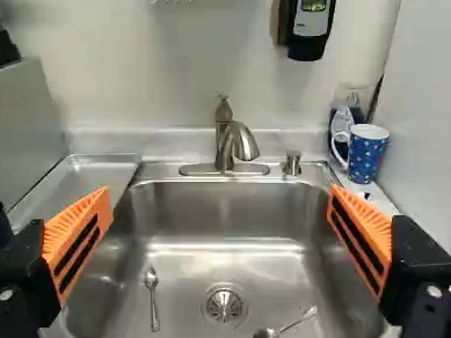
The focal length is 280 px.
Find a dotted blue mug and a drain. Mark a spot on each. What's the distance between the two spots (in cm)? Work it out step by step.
Dotted blue mug: pixel (366, 139), depth ≈ 67.4 cm
Drain: pixel (225, 309), depth ≈ 66.5 cm
Difference in the image plane ≈ 53.5 cm
Depth difference = 67.4 - 66.5 = 0.9 cm
Straight-line distance = √(difference in the image plane² + depth difference²) = √(53.5² + 0.9²) = 53.5 cm
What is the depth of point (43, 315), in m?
0.115
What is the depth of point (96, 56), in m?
0.776
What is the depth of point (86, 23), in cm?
73.9
